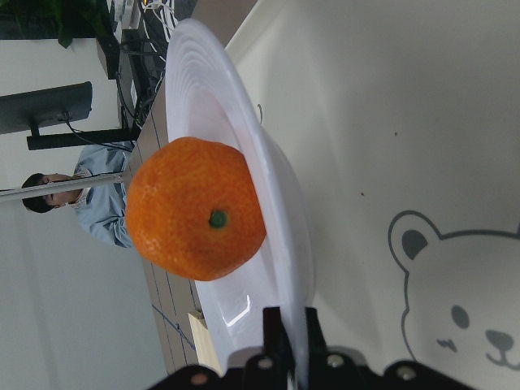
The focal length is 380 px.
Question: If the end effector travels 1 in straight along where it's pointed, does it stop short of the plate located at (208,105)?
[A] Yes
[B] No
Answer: [A] Yes

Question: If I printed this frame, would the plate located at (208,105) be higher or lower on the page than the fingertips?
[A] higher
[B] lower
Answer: [A] higher

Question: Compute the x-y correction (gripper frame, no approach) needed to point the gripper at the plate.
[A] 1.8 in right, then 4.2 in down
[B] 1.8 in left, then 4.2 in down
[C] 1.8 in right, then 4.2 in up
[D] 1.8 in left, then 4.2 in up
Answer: [D] 1.8 in left, then 4.2 in up

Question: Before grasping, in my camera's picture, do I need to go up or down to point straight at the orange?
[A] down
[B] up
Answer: [B] up

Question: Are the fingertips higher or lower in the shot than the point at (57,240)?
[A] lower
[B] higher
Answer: [A] lower

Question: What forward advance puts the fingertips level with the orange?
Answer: 0.5 in

